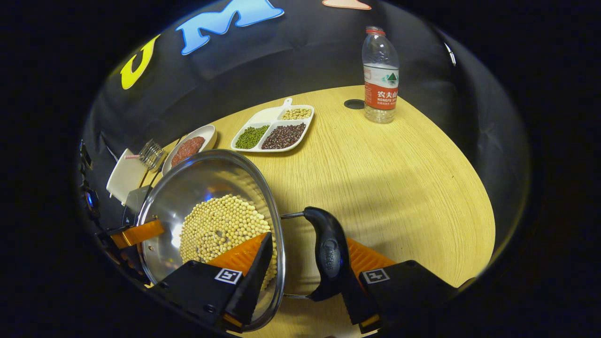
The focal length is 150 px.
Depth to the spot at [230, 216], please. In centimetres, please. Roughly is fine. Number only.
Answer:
19
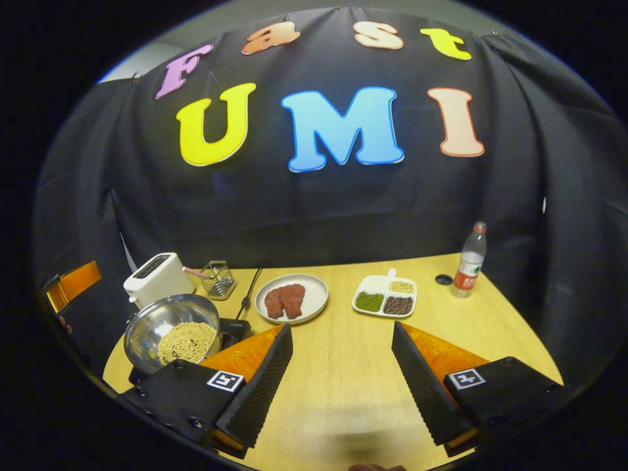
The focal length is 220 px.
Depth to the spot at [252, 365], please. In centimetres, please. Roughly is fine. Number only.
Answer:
9
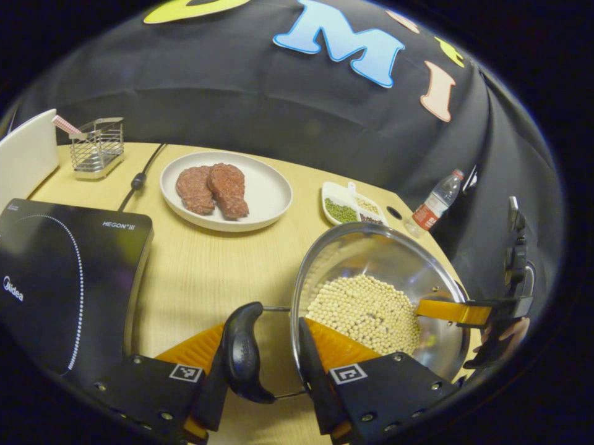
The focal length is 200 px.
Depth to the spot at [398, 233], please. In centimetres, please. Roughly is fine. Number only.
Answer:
25
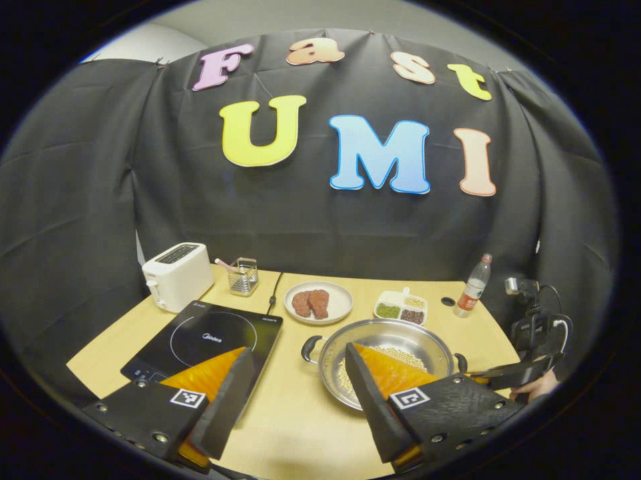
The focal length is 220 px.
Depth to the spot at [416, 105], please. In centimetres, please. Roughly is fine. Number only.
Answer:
60
